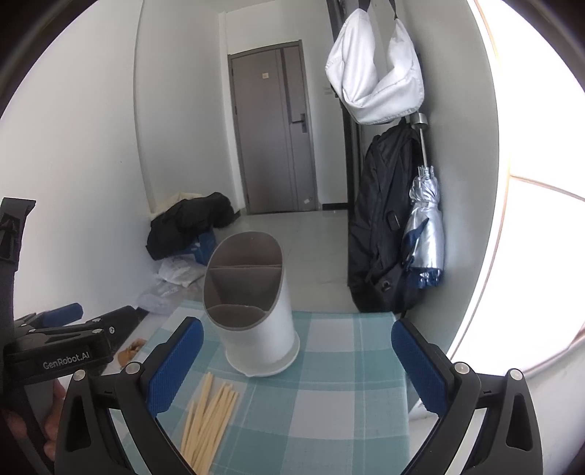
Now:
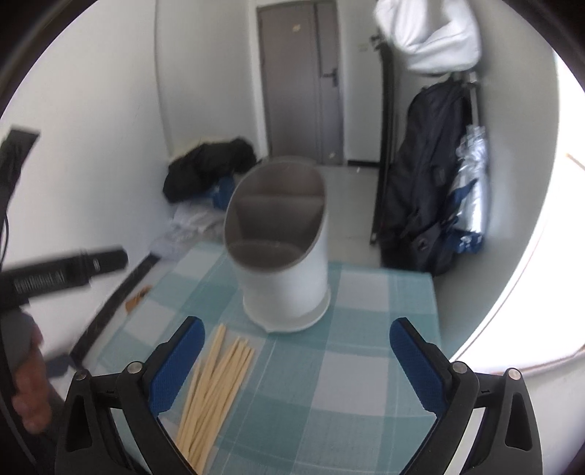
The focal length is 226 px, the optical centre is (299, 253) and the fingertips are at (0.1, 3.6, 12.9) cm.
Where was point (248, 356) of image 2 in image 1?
[233, 398]
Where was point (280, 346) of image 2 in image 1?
[259, 388]
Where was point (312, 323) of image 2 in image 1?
[286, 366]
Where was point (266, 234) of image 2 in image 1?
[239, 296]
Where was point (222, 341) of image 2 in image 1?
[211, 386]
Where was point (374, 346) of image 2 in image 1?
[342, 381]
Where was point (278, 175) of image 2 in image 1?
[244, 244]
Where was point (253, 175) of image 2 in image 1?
[225, 244]
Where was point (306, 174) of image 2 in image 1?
[267, 243]
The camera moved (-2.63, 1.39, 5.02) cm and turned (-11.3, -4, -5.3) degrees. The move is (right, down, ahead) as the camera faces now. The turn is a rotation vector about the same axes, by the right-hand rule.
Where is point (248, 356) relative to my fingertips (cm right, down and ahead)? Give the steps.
Match in image 1: (233, 398)
Lens distortion: too large to triangulate
Depth by eye ~ 24.0 cm
Right of the camera ~ -5.9 cm
Down from the camera ~ 12.1 cm
From the fingertips = (right, down, depth) - fingertips = (-5.9, 12.1, 24.0) - (0.1, 3.6, 12.9) = (-6.0, 8.5, 11.1) cm
Between the fingers? no
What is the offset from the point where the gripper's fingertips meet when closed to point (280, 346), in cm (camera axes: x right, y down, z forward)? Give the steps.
Match in image 1: (259, 388)
Lens distortion: too large to triangulate
Depth by eye ~ 25.2 cm
Right of the camera ~ -2.3 cm
Down from the camera ~ 11.1 cm
From the fingertips = (right, down, depth) - fingertips = (-2.3, 11.1, 25.2) - (0.1, 3.6, 12.9) = (-2.4, 7.5, 12.3) cm
Between the fingers? no
